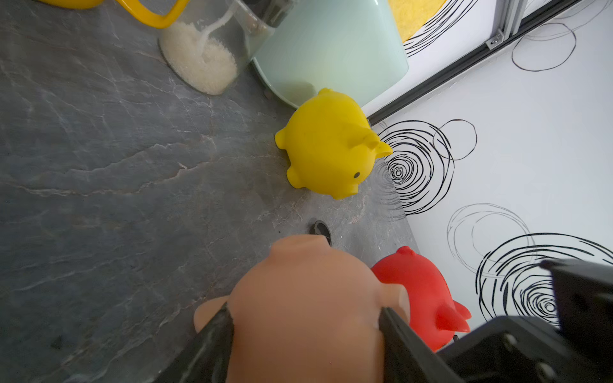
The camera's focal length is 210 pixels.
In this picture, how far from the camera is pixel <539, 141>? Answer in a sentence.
As far as I can tell, pixel <539, 141> is 0.571m from the camera.
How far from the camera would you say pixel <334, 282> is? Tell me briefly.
Pixel <334, 282> is at a depth of 0.090m.
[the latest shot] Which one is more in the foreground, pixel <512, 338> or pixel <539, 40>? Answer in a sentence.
Of pixel <512, 338> and pixel <539, 40>, nearest the camera position is pixel <512, 338>.
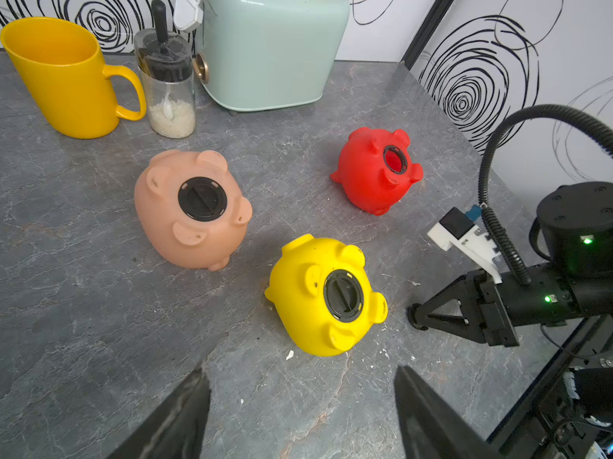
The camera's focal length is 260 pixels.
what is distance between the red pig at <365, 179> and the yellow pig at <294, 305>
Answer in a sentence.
Going straight from the red pig at <365, 179> to the yellow pig at <294, 305> covers 0.207m.
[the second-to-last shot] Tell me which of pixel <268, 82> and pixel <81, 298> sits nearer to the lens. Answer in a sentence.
Pixel <268, 82> and pixel <81, 298> differ in depth, and the closer of them is pixel <81, 298>.
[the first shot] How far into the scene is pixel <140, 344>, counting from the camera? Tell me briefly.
The camera is separated from pixel <140, 344> by 0.112m.
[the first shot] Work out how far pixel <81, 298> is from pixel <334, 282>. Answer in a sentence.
The segment joining pixel <81, 298> and pixel <334, 282> has a length of 0.119m.
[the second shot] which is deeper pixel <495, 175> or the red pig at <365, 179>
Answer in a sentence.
Of pixel <495, 175> and the red pig at <365, 179>, the one with the larger depth is pixel <495, 175>.
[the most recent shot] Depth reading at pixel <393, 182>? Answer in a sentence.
Relative to the camera, pixel <393, 182> sits at a depth of 0.349m.
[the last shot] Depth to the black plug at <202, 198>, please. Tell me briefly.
The black plug at <202, 198> is at a depth of 0.244m.
